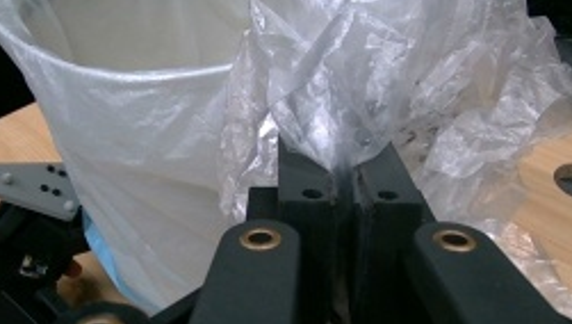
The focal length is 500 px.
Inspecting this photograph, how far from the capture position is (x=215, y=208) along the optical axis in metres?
0.174

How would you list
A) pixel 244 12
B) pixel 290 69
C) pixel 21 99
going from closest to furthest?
1. pixel 290 69
2. pixel 244 12
3. pixel 21 99

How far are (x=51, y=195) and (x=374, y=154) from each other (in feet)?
0.794

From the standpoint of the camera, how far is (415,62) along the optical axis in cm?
10.2

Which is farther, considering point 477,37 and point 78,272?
point 78,272

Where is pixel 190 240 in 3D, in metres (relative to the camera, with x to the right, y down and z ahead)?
(-0.036, 0.030, 0.188)

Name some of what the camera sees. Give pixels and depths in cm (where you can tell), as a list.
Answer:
- film [399, 33]
- bin [115, 101]: 15.0 cm

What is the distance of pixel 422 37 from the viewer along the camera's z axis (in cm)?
10.3

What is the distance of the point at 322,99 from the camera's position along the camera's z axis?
0.314 ft

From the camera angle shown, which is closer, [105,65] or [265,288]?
[265,288]

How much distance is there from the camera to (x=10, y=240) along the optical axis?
0.936 feet

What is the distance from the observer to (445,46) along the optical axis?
0.109 meters

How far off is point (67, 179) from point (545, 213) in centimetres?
35.9

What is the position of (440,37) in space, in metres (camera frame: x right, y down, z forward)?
(0.034, -0.027, 0.108)

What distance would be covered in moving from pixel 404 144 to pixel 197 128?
0.069 metres

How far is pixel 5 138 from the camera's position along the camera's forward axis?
1.849 feet

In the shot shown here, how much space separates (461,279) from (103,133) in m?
0.124

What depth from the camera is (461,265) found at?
6.7 cm
